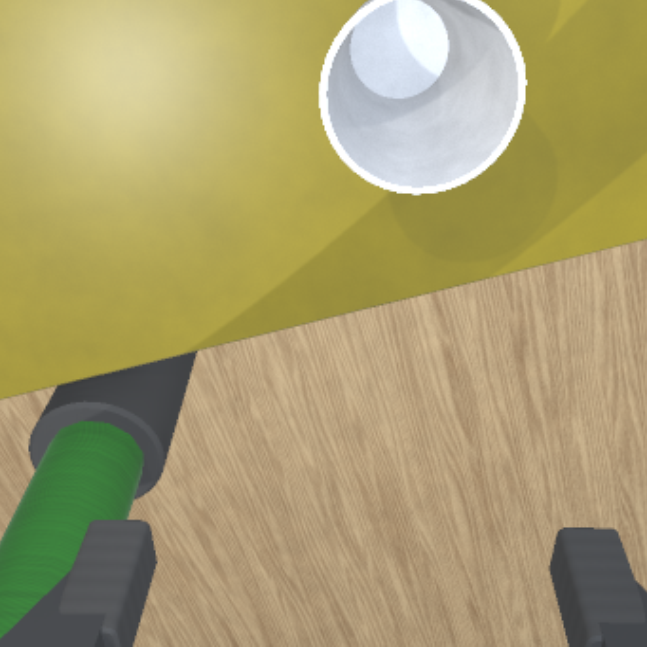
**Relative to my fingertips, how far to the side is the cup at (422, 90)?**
0.03 m to the right.

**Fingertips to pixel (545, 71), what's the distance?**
0.35 m.

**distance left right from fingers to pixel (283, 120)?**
0.04 m to the left.

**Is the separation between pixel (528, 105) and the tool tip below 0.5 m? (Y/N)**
Y.

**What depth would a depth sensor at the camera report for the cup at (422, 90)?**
0.41 m.

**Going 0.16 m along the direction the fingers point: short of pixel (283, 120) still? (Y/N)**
Y.

